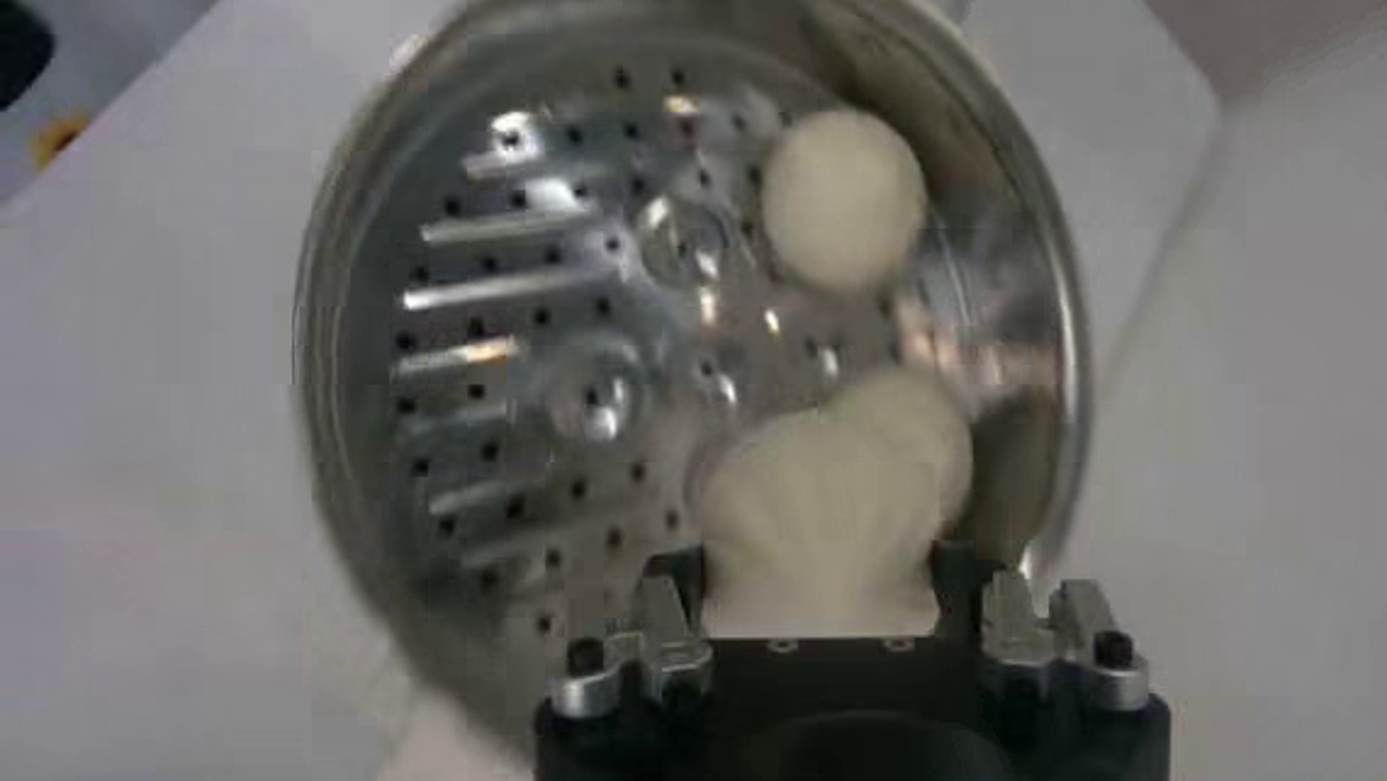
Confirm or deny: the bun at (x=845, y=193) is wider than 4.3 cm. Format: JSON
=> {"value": true}
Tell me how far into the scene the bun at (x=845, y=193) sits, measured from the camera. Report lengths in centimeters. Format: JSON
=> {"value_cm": 31.9}
